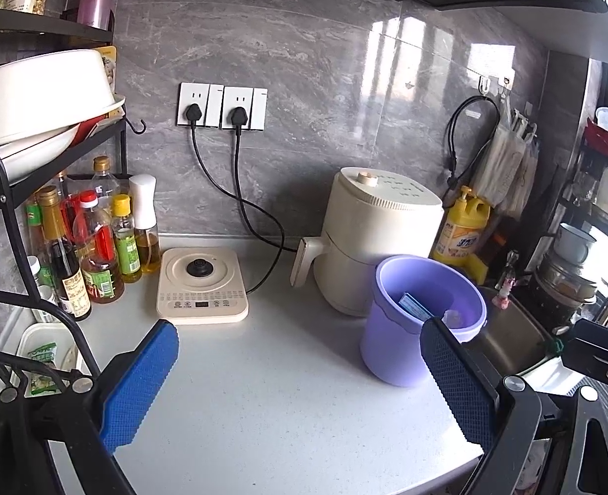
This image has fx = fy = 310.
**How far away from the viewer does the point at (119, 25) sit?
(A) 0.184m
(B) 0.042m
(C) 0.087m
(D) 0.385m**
D

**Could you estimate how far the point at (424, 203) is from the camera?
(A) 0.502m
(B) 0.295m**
A

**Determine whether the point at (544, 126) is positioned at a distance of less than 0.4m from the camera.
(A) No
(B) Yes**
A

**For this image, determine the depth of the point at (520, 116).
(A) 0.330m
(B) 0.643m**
B

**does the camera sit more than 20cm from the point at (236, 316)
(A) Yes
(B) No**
A

